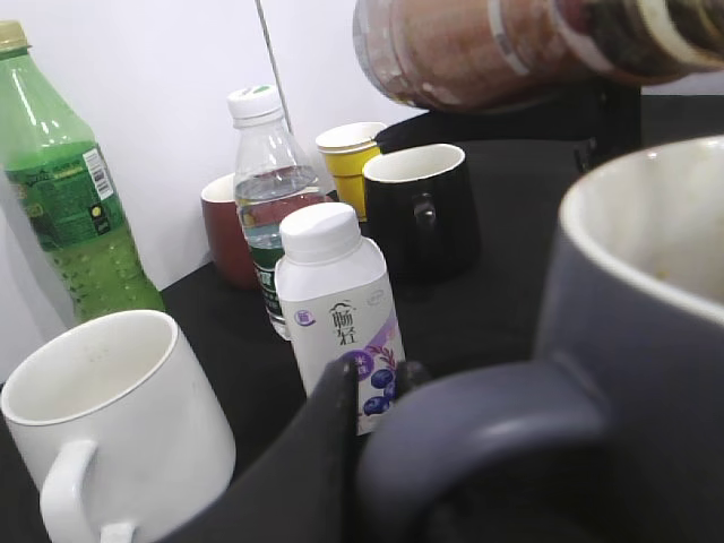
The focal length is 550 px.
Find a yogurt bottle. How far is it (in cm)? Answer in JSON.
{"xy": [339, 316], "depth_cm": 26.0}
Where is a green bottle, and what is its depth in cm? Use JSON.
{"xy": [68, 194], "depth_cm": 35.4}
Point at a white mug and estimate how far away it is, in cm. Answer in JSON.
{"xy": [103, 419], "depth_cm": 22.0}
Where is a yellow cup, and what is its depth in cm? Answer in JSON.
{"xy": [351, 154], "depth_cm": 50.5}
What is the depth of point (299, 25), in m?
0.579
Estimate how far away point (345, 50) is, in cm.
63.9
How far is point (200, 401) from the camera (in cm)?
25.9
